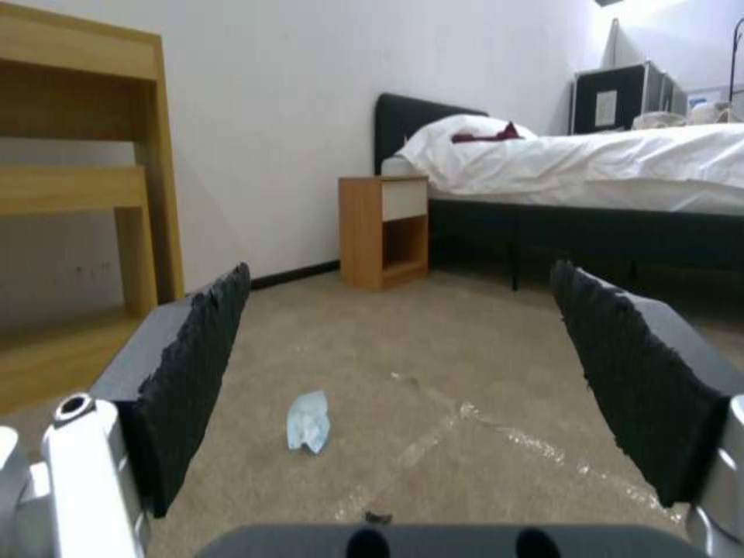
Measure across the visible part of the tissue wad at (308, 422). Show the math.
Physical span ≈ 10.3 cm
Opposite edges: (286, 422), (329, 422)
Span in pixels = 329 − 286 = 43 px
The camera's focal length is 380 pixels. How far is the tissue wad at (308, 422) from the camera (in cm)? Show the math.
Distance = focal length × physical span ÷ span in pixels = 380 × 10.3 ÷ 43 = 91.0 cm
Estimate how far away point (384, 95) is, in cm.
246.3
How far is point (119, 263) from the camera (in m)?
1.578
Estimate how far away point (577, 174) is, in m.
1.643
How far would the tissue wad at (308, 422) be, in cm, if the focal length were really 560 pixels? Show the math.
Distance = focal length × physical span ÷ span in pixels = 560 × 10.3 ÷ 43 = 134.1 cm
